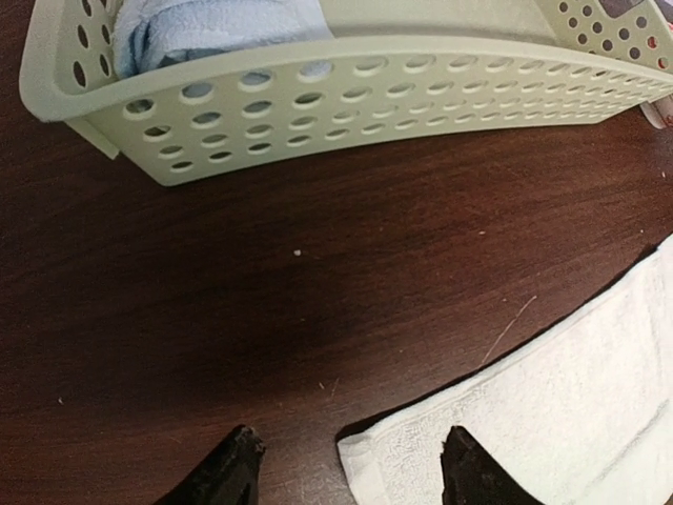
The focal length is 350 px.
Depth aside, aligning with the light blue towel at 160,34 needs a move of 6 centimetres left and 12 centimetres up.
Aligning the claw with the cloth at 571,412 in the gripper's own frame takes 13 centimetres right and 6 centimetres down.
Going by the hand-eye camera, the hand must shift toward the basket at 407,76 up.
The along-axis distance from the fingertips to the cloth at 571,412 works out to 5 centimetres.
